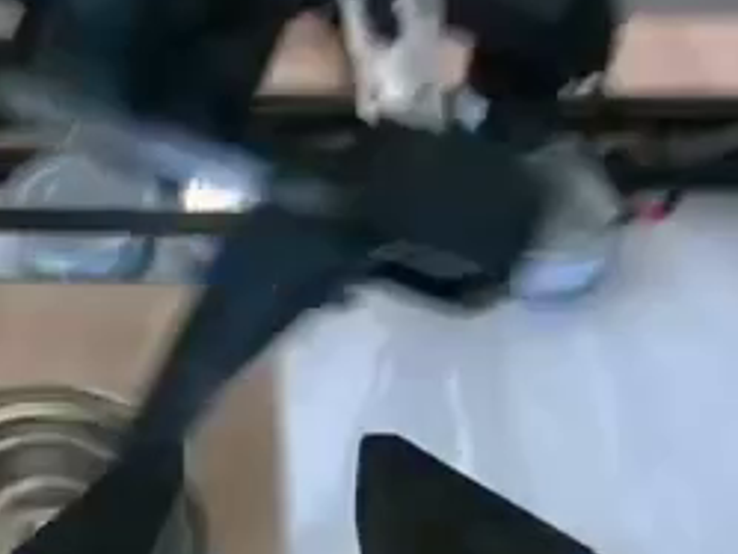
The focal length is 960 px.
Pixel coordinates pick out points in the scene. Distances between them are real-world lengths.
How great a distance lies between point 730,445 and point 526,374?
3.92 inches

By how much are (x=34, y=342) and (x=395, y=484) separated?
234 mm

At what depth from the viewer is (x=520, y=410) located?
495 millimetres

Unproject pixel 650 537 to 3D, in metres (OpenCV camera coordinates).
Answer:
(0.124, 0.118, 0.460)

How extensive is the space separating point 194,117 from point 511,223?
0.221 ft

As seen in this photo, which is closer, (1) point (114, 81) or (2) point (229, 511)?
(1) point (114, 81)

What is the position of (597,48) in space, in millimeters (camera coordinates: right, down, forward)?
(114, -117, 529)

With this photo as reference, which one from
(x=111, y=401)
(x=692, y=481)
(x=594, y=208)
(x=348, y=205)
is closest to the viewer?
(x=348, y=205)

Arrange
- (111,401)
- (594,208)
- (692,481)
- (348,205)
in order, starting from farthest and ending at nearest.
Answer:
1. (594,208)
2. (692,481)
3. (111,401)
4. (348,205)

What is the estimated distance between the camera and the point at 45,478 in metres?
0.232

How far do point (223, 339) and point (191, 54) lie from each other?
5.7cm

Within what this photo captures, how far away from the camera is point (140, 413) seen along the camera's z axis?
19.1 centimetres

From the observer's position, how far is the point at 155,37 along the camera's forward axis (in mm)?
181

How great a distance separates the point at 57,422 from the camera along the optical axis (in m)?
0.237

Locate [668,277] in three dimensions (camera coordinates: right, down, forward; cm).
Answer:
(16.1, 0.1, 57.1)

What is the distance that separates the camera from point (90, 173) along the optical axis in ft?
1.689

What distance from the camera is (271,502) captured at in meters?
0.276

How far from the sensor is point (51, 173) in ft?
1.678

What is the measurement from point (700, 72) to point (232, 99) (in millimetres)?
560

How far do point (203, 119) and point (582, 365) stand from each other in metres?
0.362

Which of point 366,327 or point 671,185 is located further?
point 671,185

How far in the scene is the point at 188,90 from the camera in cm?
19.1
